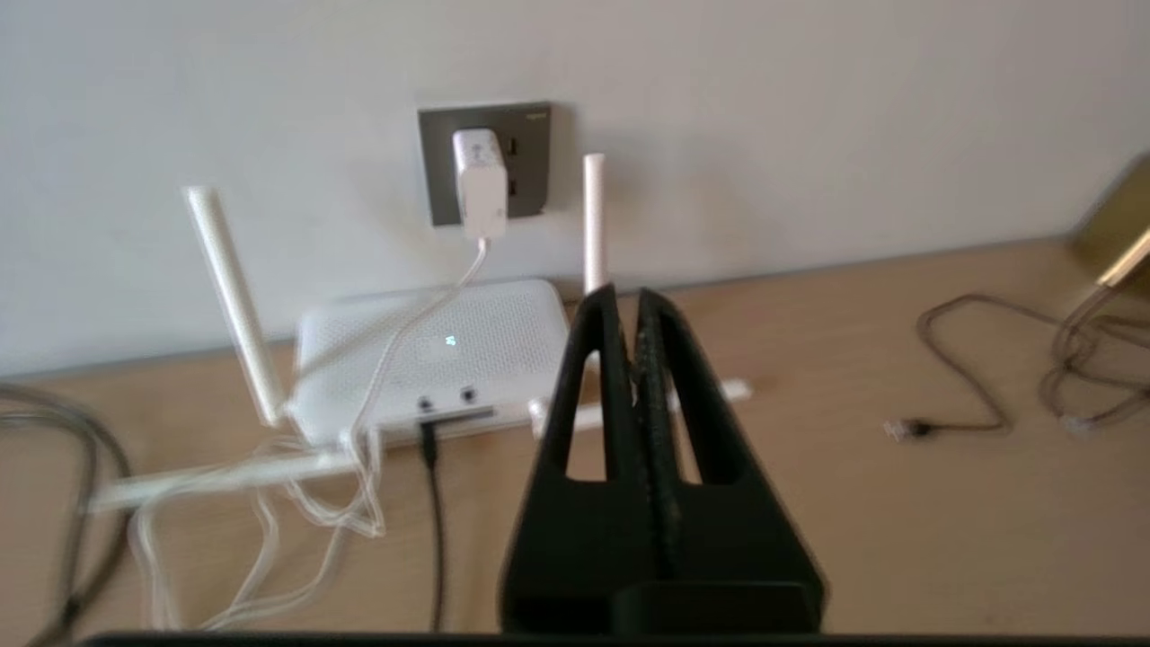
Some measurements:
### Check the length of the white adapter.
6.8 cm or so.

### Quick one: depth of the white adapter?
The depth is 34.8 cm.

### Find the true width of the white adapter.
That'd be about 3.0 cm.

